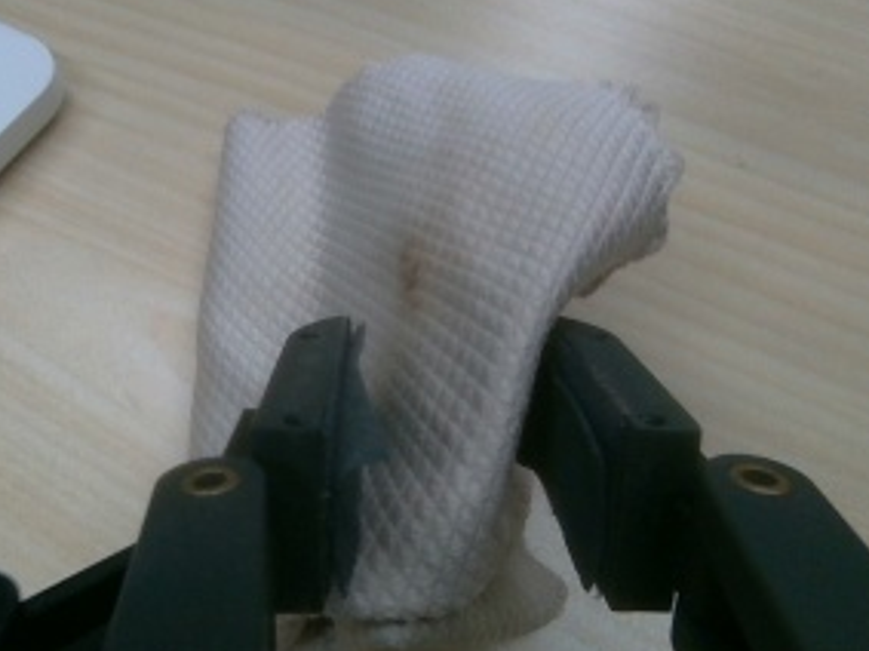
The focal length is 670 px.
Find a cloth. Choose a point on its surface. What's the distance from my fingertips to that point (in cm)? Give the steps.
Where the fingertips would meet: pixel (438, 377), depth ≈ 11.2 cm
Cloth: pixel (434, 210), depth ≈ 9.6 cm
Ahead = object depth - fingertip depth = 9.6 - 11.2 = -1.6 cm
Right of the fingertips ≈ -0.2 cm
Down from the fingertips ≈ -2.5 cm
Distance = √(ahead² + right² + down²) = √((-1.6)² + (-0.2)² + (-2.5)²) = 3.0 cm
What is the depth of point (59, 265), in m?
0.163
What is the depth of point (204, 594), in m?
0.054
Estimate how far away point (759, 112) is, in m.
0.195
